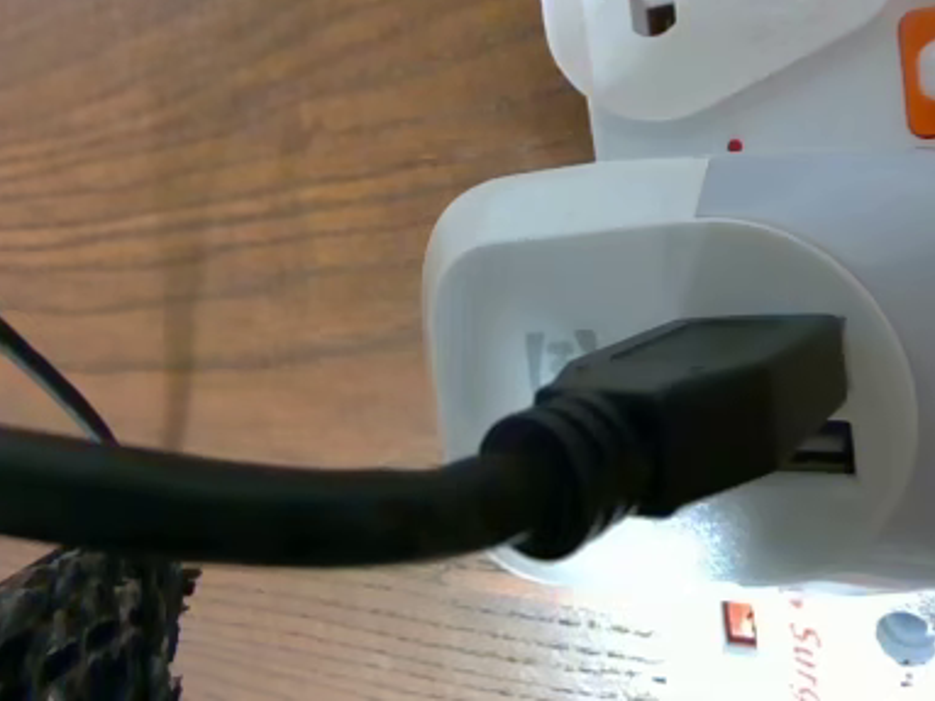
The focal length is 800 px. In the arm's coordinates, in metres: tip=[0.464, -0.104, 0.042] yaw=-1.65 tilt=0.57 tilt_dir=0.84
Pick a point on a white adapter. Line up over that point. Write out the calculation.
White adapter: pixel (584, 252)
Spot straight below the gripper: (684, 425)
Gap right in the picture ≈ 0.008 m (measured in the arm's xy plane; from this camera angle, the point appears left of the landing spot)
Gap up in the picture ≈ 0.037 m
Picture right, in the arm's axes = (cos(yaw), sin(yaw)) = (cos(-1.65), sin(-1.65)) = (-0.079, -0.997)
Picture up, in the arm's axes = (-sin(yaw), cos(yaw)) = (0.997, -0.079)
Move = gap right * picture right + gap up * picture up = 0.008 * (-0.079, -0.997) + 0.037 * (0.997, -0.079) = (0.036, -0.011) m
Target = tip + move = (0.464, -0.104) + (0.036, -0.011) = (0.500, -0.115) m
Distance to move = sqrt(0.036^2 + (-0.011)^2) = 0.038 m
Lined up to begin with (within 0.02 m)? 0.038 >= 0.02, so no
